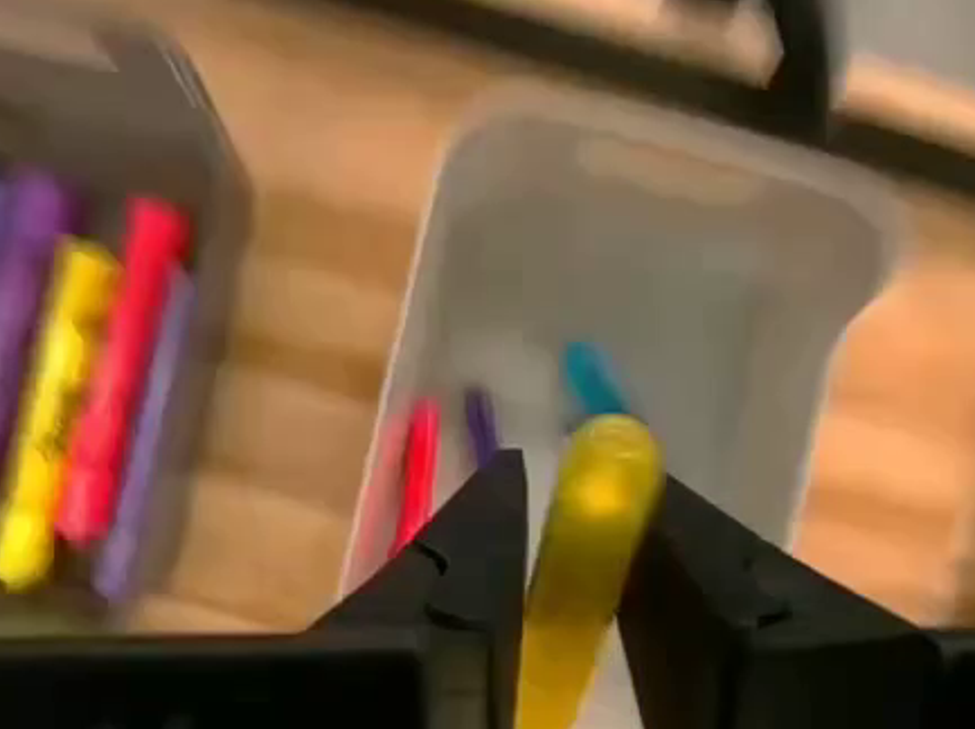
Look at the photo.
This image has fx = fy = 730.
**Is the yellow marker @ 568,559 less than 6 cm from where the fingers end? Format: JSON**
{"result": true}

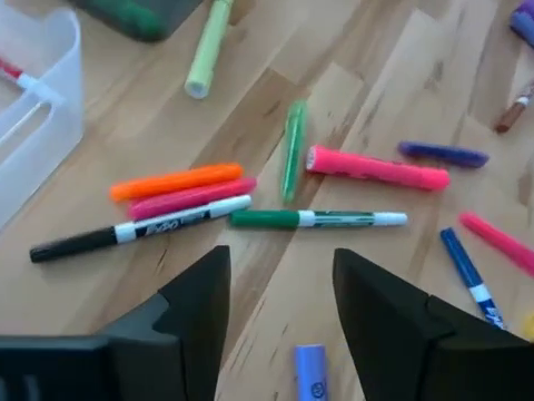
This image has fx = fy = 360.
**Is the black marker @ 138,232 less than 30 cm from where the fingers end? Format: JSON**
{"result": true}

